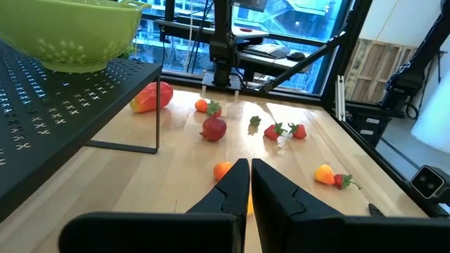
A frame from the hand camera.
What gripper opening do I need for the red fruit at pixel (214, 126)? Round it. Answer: 5 cm
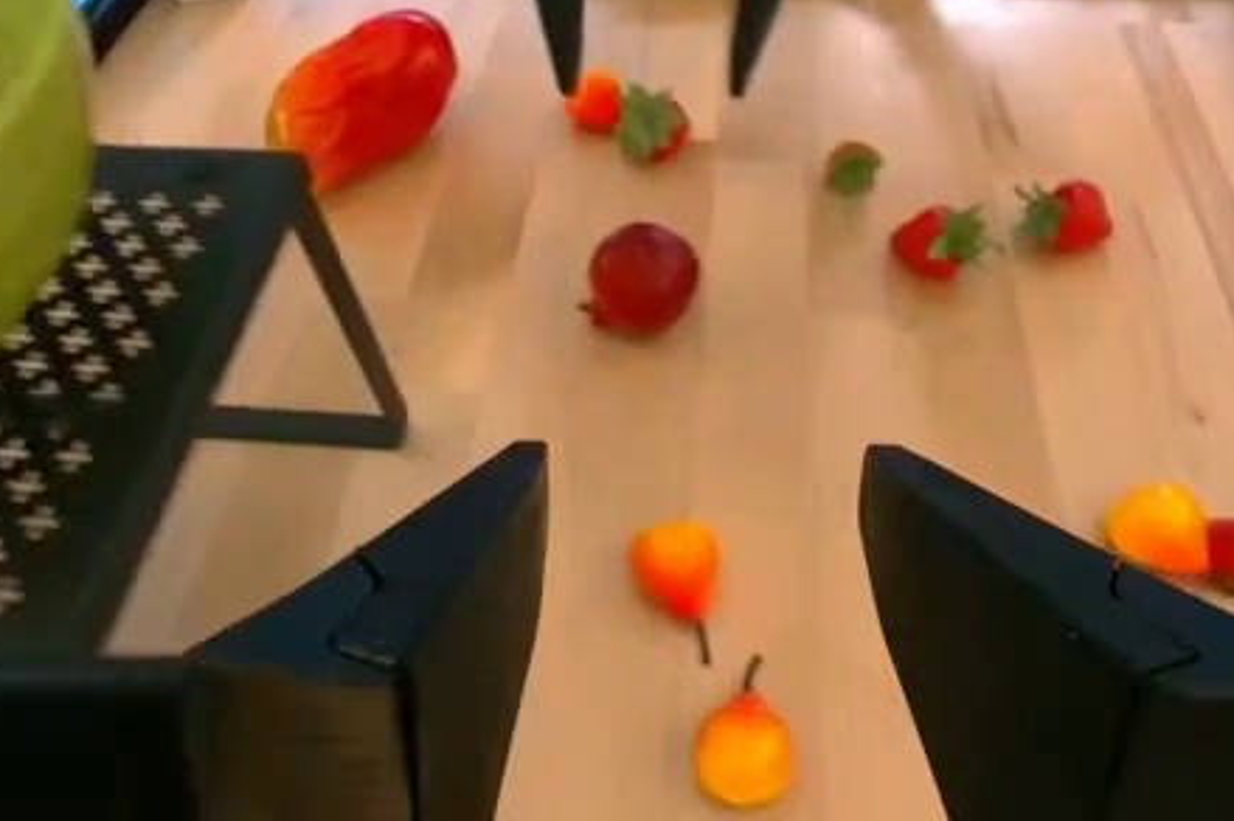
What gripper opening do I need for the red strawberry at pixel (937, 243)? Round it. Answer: 4 cm
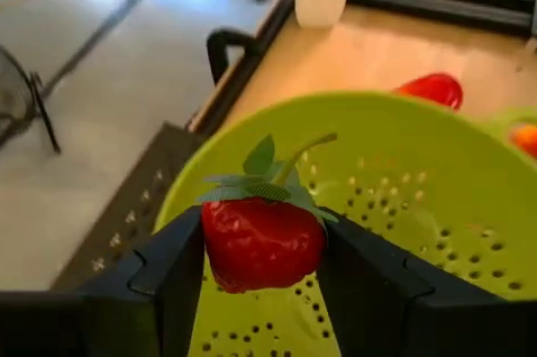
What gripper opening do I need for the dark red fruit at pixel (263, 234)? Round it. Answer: 3 cm
